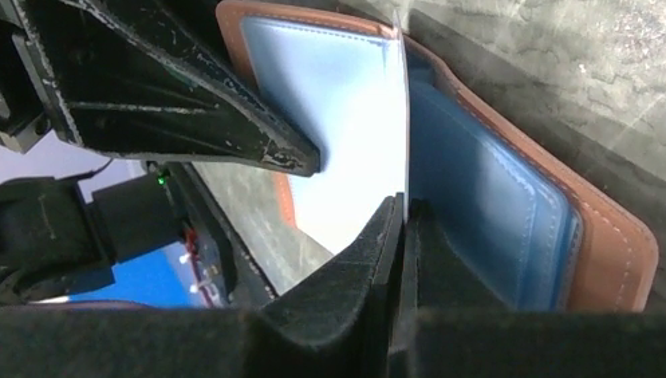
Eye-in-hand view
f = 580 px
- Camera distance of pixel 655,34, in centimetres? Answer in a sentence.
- Pixel 655,34 is at a depth of 8.9 centimetres.
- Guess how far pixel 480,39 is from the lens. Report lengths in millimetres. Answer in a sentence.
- Pixel 480,39 is at a depth of 129 millimetres.
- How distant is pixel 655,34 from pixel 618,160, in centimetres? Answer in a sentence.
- Pixel 618,160 and pixel 655,34 are 2.7 centimetres apart.
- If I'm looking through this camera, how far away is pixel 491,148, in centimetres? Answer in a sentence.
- Seen from the camera, pixel 491,148 lies at a depth of 12.1 centimetres.
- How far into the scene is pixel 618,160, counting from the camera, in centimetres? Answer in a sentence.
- The camera sees pixel 618,160 at a depth of 10.6 centimetres.
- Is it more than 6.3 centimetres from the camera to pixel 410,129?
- Yes
